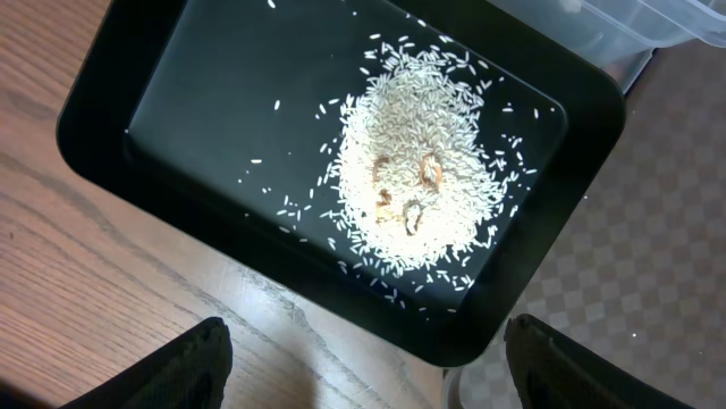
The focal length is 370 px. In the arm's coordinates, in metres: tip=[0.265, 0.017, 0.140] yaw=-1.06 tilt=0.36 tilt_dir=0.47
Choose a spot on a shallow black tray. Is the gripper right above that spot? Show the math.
Shallow black tray: at (170, 163)
Where the gripper would land: (360, 234)
Gap right in the picture ~ -0.125 m
Gap up in the picture ~ 0.046 m
Picture right, in the arm's axes = (cos(yaw), sin(yaw)) = (cos(-1.06), sin(-1.06)) = (0.489, -0.872)
Picture up, in the arm's axes = (-sin(yaw), cos(yaw)) = (0.872, 0.489)
Move = gap right * picture right + gap up * picture up = -0.125 * (0.489, -0.872) + 0.046 * (0.872, 0.489) = (-0.021, 0.131) m
Target = tip + move = (0.265, 0.017) + (-0.021, 0.131) = (0.244, 0.148) m
Distance to move = sqrt((-0.021)**2 + 0.131**2) = 0.133 m
Lined up (within 0.02 m)? 0.133 >= 0.02, so no
